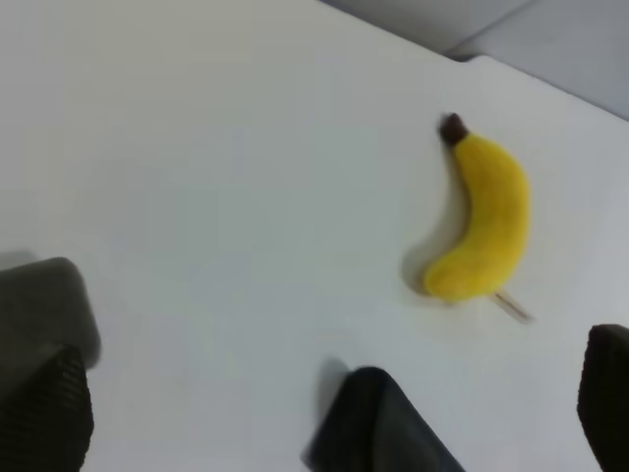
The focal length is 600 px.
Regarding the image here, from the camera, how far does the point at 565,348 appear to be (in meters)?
0.590

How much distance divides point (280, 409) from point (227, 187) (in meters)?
0.140

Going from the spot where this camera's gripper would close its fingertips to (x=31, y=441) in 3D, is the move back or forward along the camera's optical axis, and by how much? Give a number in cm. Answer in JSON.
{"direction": "back", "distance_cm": 2.2}

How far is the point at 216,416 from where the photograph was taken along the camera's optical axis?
33.5cm

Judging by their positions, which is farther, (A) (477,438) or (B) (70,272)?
(A) (477,438)

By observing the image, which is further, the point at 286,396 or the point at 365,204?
the point at 365,204

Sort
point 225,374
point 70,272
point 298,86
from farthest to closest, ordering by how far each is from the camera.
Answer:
1. point 298,86
2. point 225,374
3. point 70,272

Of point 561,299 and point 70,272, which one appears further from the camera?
point 561,299

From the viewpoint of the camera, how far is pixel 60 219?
30.4cm

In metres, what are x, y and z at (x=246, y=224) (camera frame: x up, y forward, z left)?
(0.008, 0.378, 0.045)

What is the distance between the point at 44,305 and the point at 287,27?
272 millimetres

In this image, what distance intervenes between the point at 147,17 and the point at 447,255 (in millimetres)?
291

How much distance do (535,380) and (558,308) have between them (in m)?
0.092

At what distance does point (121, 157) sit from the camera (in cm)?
33.3

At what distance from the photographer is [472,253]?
1.629 ft

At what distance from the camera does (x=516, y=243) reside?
0.515 meters

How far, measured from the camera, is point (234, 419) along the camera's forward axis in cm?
34.2

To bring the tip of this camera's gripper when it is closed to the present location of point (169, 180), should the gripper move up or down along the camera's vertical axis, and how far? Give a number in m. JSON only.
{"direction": "up", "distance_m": 0.061}

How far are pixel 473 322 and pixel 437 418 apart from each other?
9.5cm

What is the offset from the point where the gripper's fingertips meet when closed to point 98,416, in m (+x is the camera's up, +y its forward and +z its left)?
(-0.060, 0.176, 0.111)

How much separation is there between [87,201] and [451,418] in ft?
1.011

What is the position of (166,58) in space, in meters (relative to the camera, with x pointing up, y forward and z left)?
(0.108, 0.366, 0.092)

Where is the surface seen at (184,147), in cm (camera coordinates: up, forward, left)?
(5.4, 36.1, 8.0)

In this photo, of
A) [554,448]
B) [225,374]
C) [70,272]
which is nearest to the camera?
[70,272]

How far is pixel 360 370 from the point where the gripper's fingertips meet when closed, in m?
0.296

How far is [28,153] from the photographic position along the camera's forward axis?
30.1cm

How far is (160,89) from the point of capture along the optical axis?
358 millimetres
